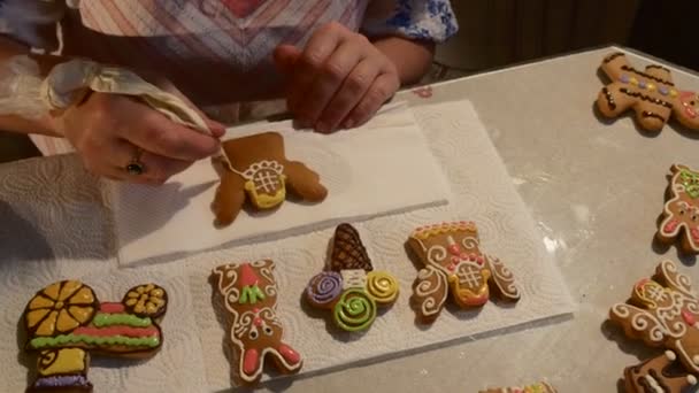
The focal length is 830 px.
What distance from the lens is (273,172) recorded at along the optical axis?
0.89m

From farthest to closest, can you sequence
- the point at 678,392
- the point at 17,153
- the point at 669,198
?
the point at 17,153 → the point at 669,198 → the point at 678,392

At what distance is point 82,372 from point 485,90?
582mm

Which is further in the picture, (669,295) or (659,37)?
(659,37)

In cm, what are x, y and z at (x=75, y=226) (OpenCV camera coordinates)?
(-29, 3, 88)

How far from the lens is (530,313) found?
2.68 ft

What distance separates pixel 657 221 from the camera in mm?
900

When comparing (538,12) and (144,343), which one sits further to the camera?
(538,12)

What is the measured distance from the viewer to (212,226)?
87 centimetres

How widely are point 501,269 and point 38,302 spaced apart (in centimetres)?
45

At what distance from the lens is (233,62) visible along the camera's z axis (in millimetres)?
1013

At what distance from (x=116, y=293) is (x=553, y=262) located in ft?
1.46

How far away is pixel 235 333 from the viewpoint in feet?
2.55

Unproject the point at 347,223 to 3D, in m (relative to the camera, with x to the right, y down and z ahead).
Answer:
(0.00, 0.03, 0.88)

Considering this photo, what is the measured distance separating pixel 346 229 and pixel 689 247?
356 mm

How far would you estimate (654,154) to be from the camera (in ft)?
3.18

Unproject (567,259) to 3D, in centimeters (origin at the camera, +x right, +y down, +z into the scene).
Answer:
(23, 7, 87)

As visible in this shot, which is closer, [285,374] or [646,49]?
[285,374]

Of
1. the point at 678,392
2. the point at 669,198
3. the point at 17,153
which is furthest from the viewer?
the point at 17,153

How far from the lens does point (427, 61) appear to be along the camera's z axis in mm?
1137

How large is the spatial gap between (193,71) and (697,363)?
648 millimetres

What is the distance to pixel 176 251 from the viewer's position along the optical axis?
85 centimetres

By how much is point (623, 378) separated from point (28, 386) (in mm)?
547
